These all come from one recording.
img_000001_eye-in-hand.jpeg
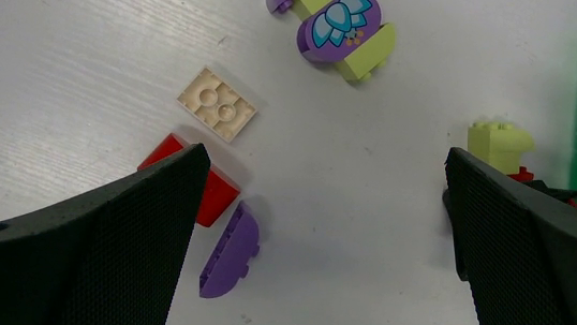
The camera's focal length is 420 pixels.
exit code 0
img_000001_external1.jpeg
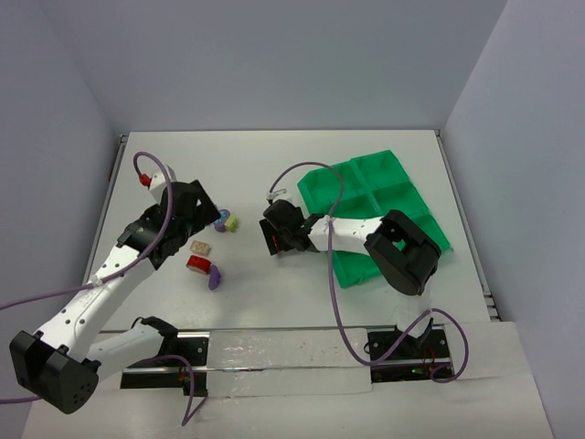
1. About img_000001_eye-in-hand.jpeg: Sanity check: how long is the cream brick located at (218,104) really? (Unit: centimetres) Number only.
4.7
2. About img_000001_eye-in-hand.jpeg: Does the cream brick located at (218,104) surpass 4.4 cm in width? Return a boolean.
False
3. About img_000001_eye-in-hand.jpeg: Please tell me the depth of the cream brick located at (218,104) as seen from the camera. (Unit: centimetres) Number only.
29.1
